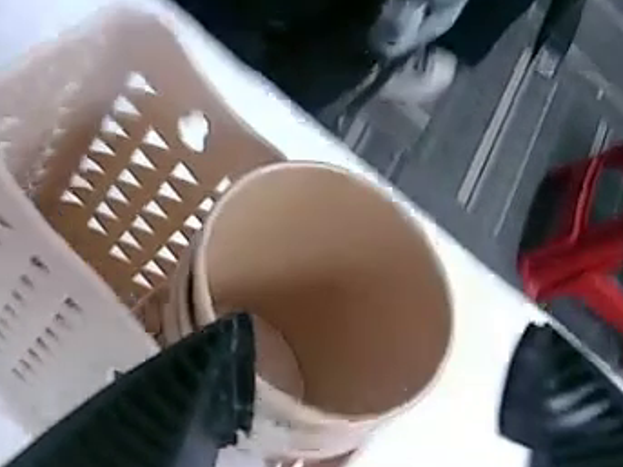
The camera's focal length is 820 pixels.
**Question:** which is deeper the surface at [616, 233] or the surface at [108, 24]
Answer in a sentence.
**Answer:** Of the surface at [616, 233] and the surface at [108, 24], the more remote from the camera is the surface at [616, 233].

**Question:** Estimate the distance from the camera to the surface at [549, 140]. [meters] Answer in a sentence.
**Answer:** Relative to the camera, the surface at [549, 140] sits at a depth of 1.70 meters.

**Question:** Depth comparison between the surface at [589, 68] and the surface at [411, 162]: which is farther? Answer in a sentence.
**Answer:** Looking at the surface at [589, 68] and the surface at [411, 162], the one further back is the surface at [589, 68].

**Question:** Which one is farther, camera-wise: the surface at [545, 295] or the surface at [126, 77]? Answer in a sentence.
**Answer:** Between the surface at [545, 295] and the surface at [126, 77], the one lying at greater depth is the surface at [545, 295].

**Question:** Quick check: how far is the surface at [589, 68] from the surface at [411, 162], in meters? Answer in a sentence.
**Answer:** Taking depth into account, the surface at [589, 68] and the surface at [411, 162] are 0.61 meters apart.

